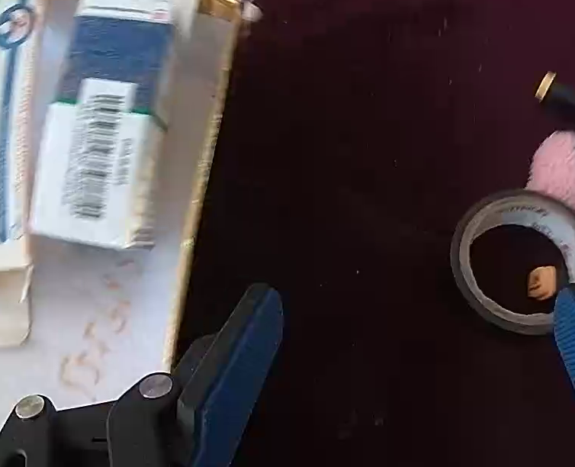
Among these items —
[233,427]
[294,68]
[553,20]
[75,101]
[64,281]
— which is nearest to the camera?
[233,427]

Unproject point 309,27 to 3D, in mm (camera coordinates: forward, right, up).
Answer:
(217, 8, 102)

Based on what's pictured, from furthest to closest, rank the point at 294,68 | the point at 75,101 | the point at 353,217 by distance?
1. the point at 294,68
2. the point at 353,217
3. the point at 75,101

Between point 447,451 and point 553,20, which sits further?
point 553,20

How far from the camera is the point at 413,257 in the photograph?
0.179m

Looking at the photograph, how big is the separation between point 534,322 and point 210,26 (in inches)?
6.46

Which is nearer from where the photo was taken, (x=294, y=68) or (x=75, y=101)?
(x=75, y=101)

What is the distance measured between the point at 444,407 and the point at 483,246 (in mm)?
69

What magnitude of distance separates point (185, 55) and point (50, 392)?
0.127 meters

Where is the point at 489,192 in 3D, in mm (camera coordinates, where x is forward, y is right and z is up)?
(193, 89, 17)

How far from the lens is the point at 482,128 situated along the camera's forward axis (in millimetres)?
205

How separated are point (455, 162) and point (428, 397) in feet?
0.338

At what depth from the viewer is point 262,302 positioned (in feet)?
0.354

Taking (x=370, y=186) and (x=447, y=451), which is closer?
(x=447, y=451)

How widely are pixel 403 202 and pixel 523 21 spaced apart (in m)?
0.160

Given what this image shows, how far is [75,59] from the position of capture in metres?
0.136

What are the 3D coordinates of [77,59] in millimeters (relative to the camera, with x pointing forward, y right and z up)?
(136, -72, 52)

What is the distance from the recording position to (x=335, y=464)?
0.148 meters

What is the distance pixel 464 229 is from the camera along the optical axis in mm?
168

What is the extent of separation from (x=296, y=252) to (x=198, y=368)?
93 millimetres

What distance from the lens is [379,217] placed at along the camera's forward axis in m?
0.183

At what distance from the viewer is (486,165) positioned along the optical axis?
198 mm

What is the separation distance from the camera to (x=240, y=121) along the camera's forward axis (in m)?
0.194
